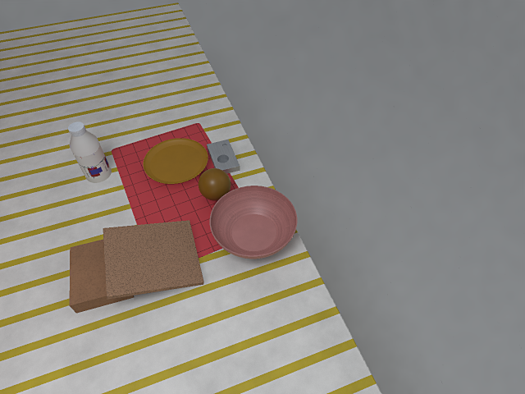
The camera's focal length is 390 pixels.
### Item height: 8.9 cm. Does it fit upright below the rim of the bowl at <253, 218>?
No.

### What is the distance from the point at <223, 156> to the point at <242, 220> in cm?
18.2

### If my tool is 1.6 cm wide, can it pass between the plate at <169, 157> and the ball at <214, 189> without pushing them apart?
Yes.

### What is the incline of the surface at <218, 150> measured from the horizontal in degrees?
1

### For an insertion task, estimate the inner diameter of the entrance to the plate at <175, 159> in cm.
14.2

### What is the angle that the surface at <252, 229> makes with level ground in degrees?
0

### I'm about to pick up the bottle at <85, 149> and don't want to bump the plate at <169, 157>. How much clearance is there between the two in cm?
7.3

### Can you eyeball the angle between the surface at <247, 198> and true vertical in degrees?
39

